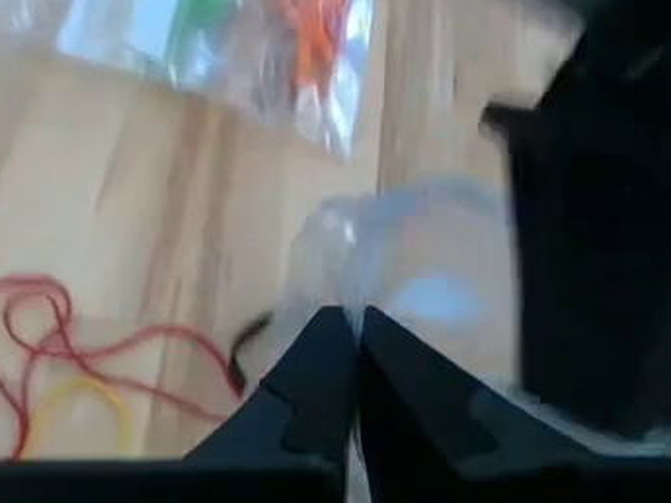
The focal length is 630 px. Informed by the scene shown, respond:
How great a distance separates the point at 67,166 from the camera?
0.289 meters

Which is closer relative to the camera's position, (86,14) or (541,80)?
(86,14)

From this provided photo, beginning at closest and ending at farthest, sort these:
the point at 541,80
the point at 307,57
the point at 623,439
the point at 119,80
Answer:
the point at 623,439 < the point at 119,80 < the point at 307,57 < the point at 541,80

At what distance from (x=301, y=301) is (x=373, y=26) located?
0.184m

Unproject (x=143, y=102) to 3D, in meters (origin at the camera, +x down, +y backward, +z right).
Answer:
(-0.076, -0.315, -0.099)

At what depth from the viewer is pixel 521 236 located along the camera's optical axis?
127mm

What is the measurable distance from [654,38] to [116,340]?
0.761ft

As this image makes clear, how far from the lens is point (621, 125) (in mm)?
101

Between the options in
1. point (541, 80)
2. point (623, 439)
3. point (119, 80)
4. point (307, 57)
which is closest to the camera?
point (623, 439)

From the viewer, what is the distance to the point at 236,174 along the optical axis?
315 mm

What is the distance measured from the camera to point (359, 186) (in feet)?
1.095

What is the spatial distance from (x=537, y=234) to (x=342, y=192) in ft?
0.688

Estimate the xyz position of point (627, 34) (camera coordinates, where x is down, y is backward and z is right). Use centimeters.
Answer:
(-3.4, -10.0, 4.5)

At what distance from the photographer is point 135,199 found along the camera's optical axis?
293 mm

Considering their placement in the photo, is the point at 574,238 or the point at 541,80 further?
the point at 541,80

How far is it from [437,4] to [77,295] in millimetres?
287

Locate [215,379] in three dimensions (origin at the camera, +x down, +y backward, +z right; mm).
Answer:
(55, -272, -52)

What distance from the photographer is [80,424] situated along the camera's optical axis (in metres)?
0.249

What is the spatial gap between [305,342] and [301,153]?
25.1 centimetres

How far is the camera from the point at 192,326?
278 millimetres

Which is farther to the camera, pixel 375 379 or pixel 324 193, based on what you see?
pixel 324 193

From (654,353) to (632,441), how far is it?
17 mm

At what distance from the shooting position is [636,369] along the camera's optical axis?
0.358ft
